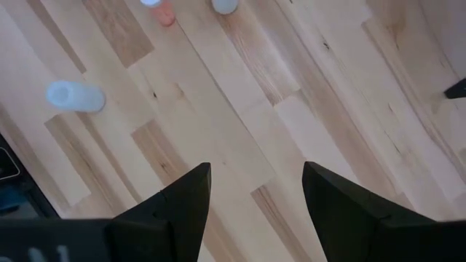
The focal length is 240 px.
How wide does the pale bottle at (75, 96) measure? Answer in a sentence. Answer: To grasp the pale bottle at (75, 96), the gripper must open about 3.1 centimetres.
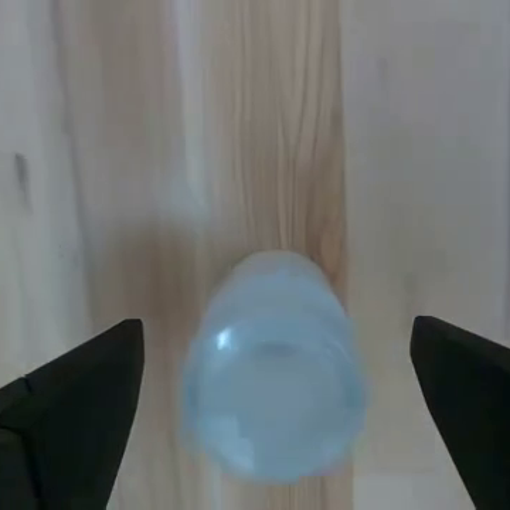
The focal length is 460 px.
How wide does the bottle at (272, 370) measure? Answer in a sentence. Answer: To grasp the bottle at (272, 370), the gripper must open about 2.9 centimetres.
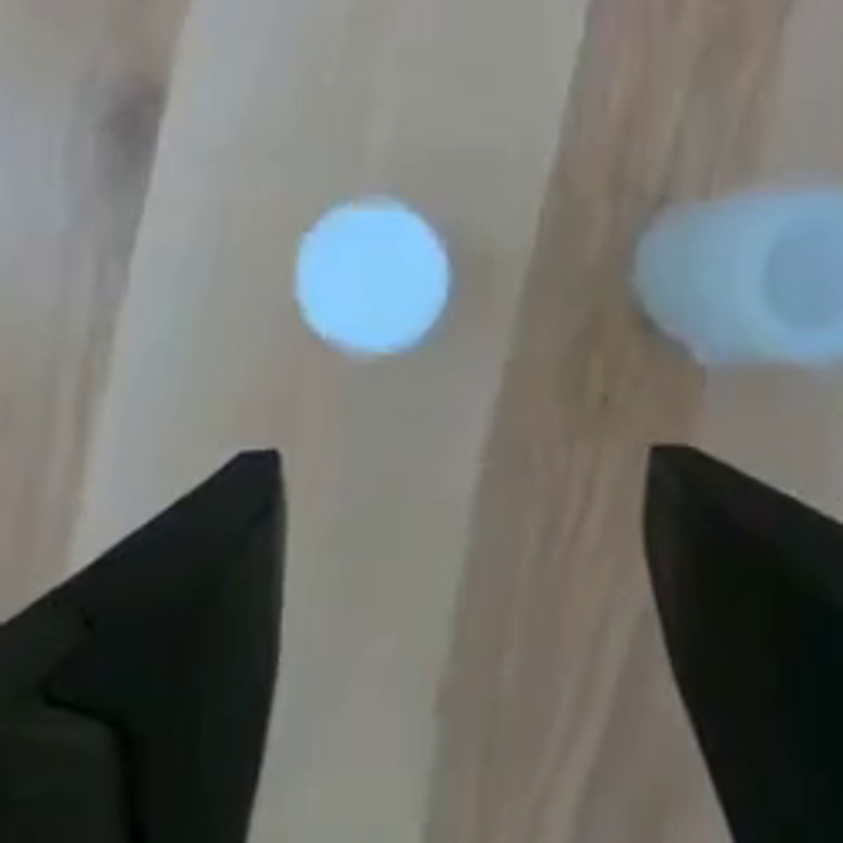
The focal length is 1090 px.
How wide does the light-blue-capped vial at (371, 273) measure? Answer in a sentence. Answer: To grasp the light-blue-capped vial at (371, 273), the gripper must open about 2.6 centimetres.
